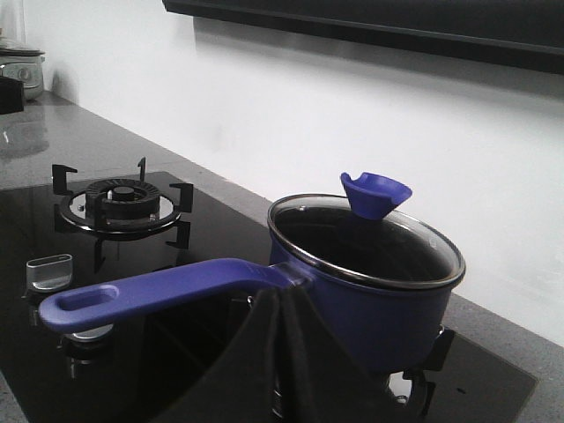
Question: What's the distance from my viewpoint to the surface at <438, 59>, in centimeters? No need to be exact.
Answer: 56 centimeters

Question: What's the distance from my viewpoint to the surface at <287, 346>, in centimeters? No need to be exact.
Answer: 8 centimeters

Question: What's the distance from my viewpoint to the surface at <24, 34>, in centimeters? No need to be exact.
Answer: 152 centimeters

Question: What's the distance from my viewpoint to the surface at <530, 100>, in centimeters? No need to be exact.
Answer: 51 centimeters

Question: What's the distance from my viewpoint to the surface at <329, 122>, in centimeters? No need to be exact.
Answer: 70 centimeters

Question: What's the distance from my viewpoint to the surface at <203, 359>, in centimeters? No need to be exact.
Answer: 42 centimeters

